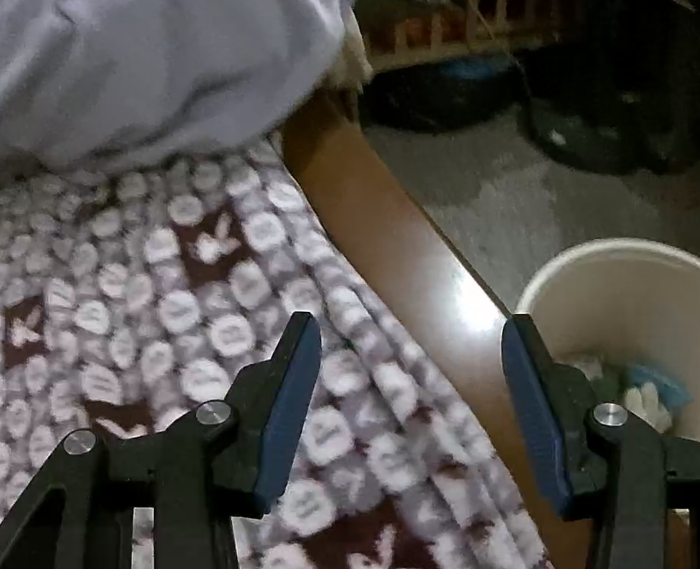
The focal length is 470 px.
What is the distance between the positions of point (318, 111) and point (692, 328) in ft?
1.436

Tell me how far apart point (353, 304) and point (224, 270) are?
95mm

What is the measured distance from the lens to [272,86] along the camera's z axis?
0.322 m

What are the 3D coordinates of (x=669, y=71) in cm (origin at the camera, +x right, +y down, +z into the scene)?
(86.6, -56.0, 95.8)

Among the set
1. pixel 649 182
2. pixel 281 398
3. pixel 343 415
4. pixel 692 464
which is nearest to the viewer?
pixel 692 464

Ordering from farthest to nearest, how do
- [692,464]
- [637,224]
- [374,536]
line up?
[637,224] → [374,536] → [692,464]

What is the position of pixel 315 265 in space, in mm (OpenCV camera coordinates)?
(-20, -11, 276)

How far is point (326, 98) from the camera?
0.421 m

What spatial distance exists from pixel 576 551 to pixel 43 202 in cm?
47.0

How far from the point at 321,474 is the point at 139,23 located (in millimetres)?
293

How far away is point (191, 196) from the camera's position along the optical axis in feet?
1.088

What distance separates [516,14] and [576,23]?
22.1cm

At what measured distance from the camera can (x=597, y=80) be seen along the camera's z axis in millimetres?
1043

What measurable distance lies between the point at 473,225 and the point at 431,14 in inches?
21.24

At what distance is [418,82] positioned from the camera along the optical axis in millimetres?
1018

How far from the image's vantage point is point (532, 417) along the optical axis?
8.9cm

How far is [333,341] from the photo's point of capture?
254 mm

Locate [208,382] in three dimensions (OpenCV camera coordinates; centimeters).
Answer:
(-7.7, 5.5, 24.5)

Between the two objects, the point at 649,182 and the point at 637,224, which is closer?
the point at 637,224

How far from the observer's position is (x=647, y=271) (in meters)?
0.397

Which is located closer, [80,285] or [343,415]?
[343,415]

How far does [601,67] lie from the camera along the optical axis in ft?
3.287

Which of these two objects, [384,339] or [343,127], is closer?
[384,339]
